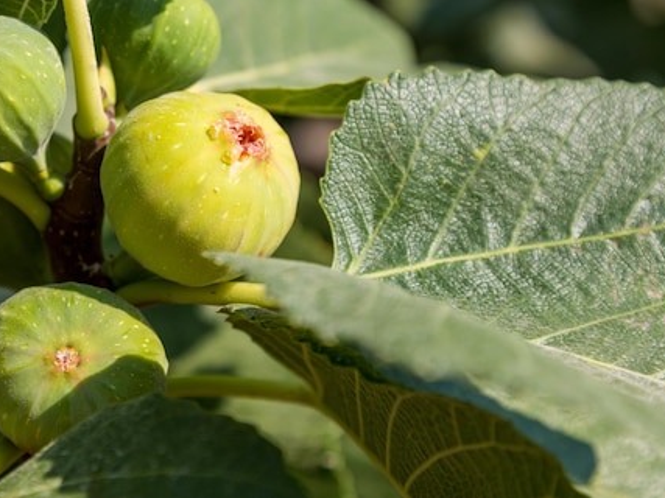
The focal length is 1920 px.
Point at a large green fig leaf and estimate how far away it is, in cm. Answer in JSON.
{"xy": [528, 209], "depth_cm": 43.1}
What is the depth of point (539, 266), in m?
0.426
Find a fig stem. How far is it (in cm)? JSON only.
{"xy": [78, 33], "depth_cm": 42.0}
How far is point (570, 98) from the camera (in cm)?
43.9
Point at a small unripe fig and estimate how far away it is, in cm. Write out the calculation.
Pixel: (198, 184)
Opposite edges: (106, 206), (295, 161)
Apparent size = sqrt((295 - 106)^2 + (206 - 161)^2) = 194 px
True size: about 4.0 cm
Depth = focal length * true size / apparent size = 1920 * 4.0 / 194 = 39.6 cm
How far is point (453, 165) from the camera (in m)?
0.434
